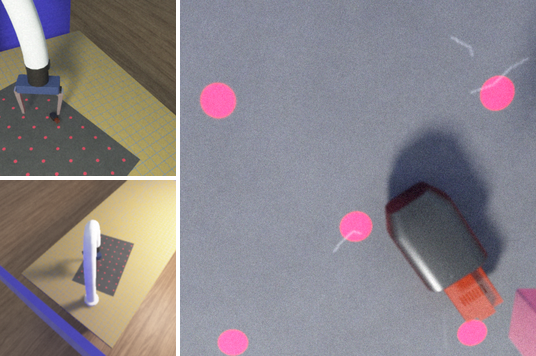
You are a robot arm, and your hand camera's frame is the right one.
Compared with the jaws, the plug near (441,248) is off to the right.
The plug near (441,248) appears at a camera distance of 14.5 centimetres.
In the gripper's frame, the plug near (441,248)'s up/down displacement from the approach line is 0.7 centimetres up.
